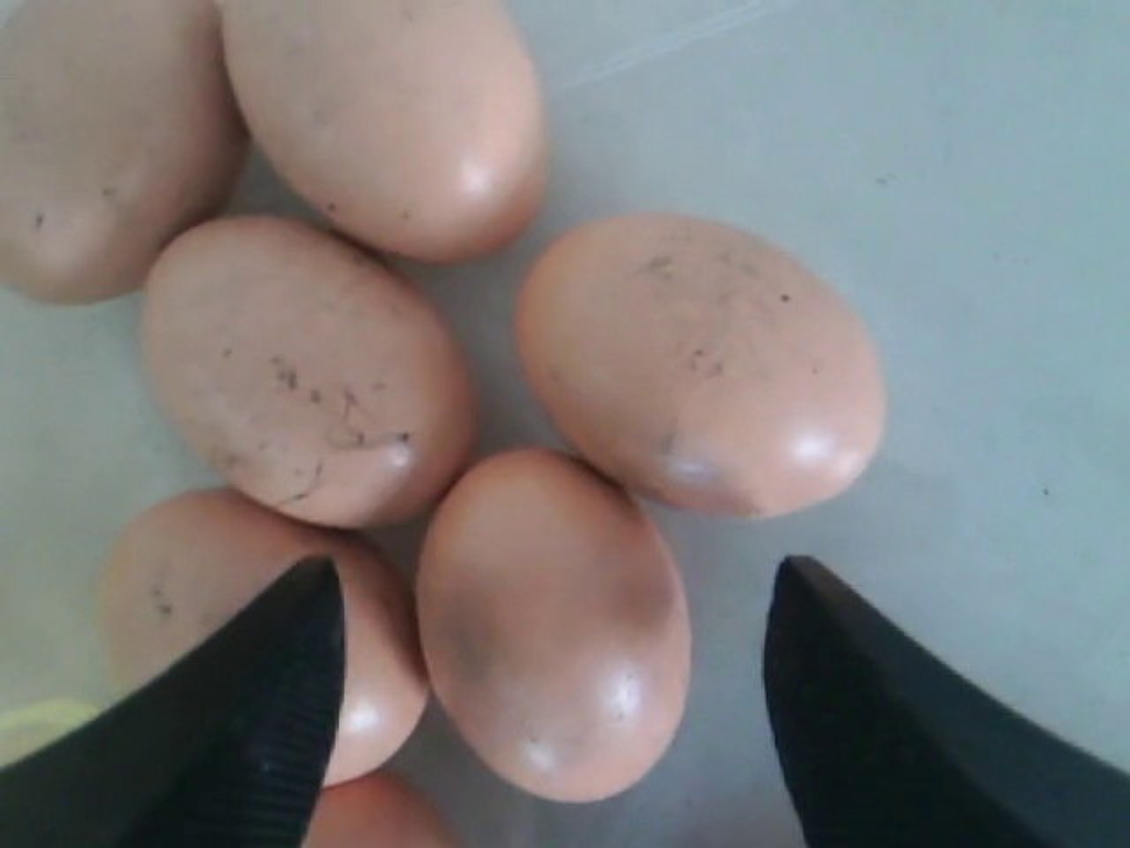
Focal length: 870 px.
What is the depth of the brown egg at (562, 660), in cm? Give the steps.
Actual size ≈ 5.2 cm
Opposite edges: (516, 453), (593, 800)
Size in pixels = √((593 − 516)² + (800 − 453)²) = 355 px
Depth = focal length × actual size / size in pixels = 870 × 5.2 / 355 = 12.7 cm
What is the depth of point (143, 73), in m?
0.128
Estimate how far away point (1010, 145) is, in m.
0.154
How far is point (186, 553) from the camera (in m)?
0.137
